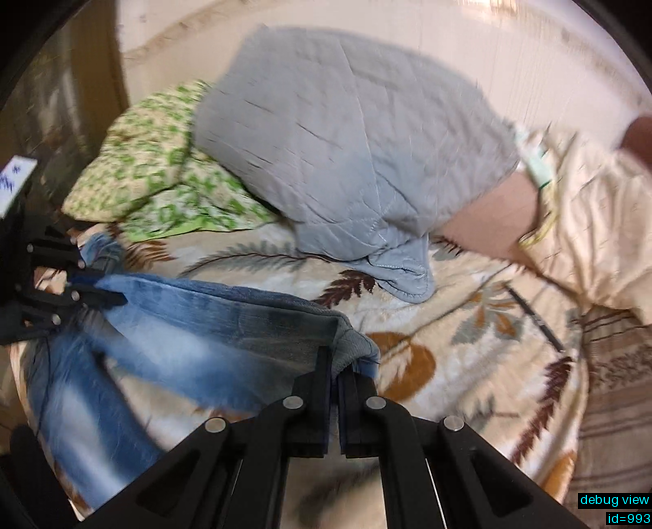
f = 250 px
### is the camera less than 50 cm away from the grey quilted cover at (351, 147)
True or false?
true

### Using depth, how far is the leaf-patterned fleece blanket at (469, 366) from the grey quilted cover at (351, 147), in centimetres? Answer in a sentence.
The real-world distance between the leaf-patterned fleece blanket at (469, 366) and the grey quilted cover at (351, 147) is approximately 31.2 cm.

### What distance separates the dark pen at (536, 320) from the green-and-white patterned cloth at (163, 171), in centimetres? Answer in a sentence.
The segment joining the dark pen at (536, 320) and the green-and-white patterned cloth at (163, 171) has a length of 71.8 cm.

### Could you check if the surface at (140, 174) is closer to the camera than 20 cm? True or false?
false

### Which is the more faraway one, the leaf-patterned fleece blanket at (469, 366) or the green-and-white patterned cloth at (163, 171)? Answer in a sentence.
Depth comparison of the leaf-patterned fleece blanket at (469, 366) and the green-and-white patterned cloth at (163, 171): the farther is the green-and-white patterned cloth.

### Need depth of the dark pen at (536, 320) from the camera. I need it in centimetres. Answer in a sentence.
The camera's distance to the dark pen at (536, 320) comes out to 29.4 cm.

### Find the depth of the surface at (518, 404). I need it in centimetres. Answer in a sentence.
In this image, the depth of the surface at (518, 404) is roughly 22.2 cm.

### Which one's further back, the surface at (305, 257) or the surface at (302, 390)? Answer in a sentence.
In this photo, of the surface at (305, 257) and the surface at (302, 390), the more distant one is the surface at (305, 257).

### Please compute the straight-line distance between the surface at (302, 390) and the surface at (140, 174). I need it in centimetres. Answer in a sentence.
The surface at (302, 390) and the surface at (140, 174) sit about 53.4 cm from each other.

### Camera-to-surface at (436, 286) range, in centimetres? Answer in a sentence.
In camera coordinates, the surface at (436, 286) has a depth of 33.9 cm.

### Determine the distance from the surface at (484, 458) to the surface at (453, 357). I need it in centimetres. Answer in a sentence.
The surface at (484, 458) and the surface at (453, 357) sit about 25.9 cm from each other.

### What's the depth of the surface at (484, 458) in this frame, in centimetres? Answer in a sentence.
The surface at (484, 458) is at a depth of 4.7 cm.

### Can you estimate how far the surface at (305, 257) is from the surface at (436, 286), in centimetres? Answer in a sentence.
The straight-line distance between the surface at (436, 286) and the surface at (305, 257) is 19.5 cm.

